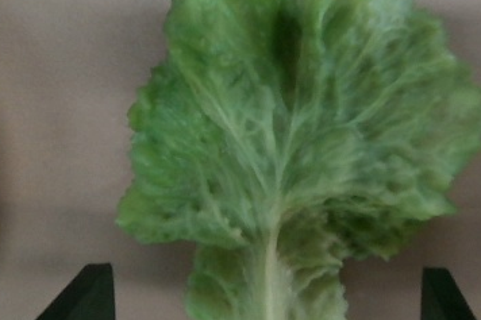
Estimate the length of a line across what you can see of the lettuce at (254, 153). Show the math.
Physical span ~ 10.9 cm
Opposite edges: (153, 73), (384, 257)
Apparent span = sqrt((384 - 153)**2 + (257 - 73)**2) = 295 px
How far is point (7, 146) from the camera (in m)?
0.194
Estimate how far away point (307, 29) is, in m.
0.171
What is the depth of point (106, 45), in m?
0.185
